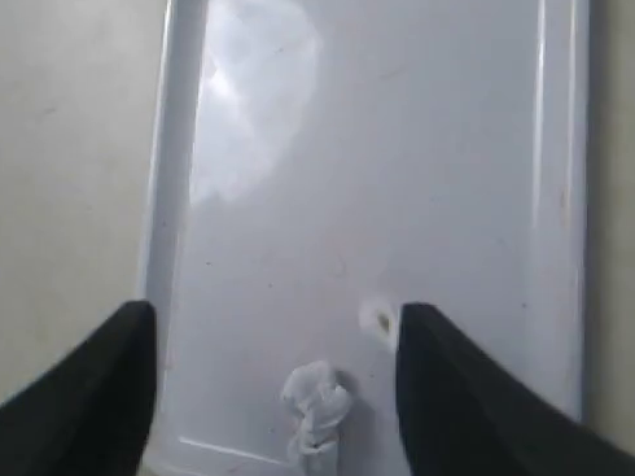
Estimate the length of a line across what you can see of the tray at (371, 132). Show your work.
True span ≈ 19.8 cm
Opposite edges: (148, 205), (583, 213)
Span in pixels = sqrt((583 - 148)^2 + (213 - 205)^2) = 435 px
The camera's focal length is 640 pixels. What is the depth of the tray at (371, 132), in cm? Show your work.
Distance from the camera = focal length * true span / span in pixels = 640 * 19.8 / 435 = 29.1 cm
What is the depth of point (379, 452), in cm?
26.9
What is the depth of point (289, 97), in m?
0.308
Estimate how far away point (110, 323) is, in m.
0.104
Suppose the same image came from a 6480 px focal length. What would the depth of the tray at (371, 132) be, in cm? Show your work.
Distance from the camera = focal length * true span / span in pixels = 6480 * 19.8 / 435 = 295.0 cm
